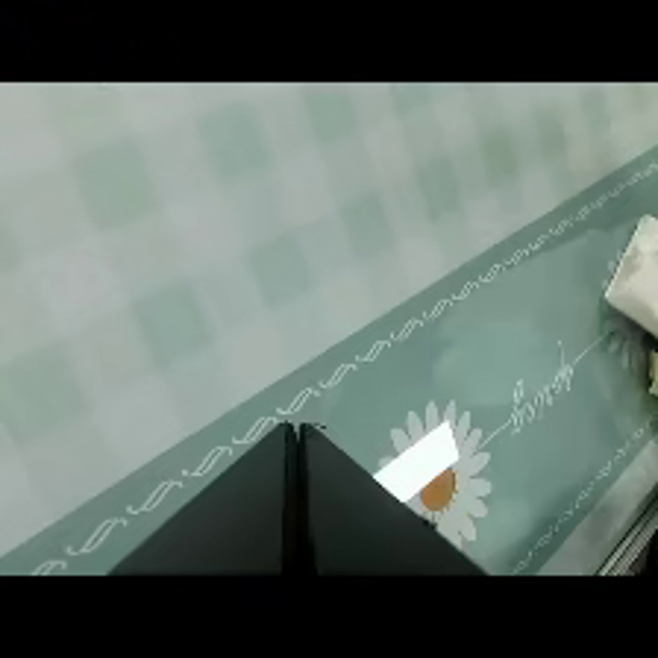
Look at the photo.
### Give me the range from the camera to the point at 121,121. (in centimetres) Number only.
36.5

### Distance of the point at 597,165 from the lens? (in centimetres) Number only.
64.1

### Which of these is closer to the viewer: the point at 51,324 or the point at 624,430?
point at 51,324

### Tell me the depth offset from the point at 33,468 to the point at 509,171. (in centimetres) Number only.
22.7

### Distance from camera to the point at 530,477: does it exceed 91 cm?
Nope.

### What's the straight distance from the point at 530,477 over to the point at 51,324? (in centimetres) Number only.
40.1

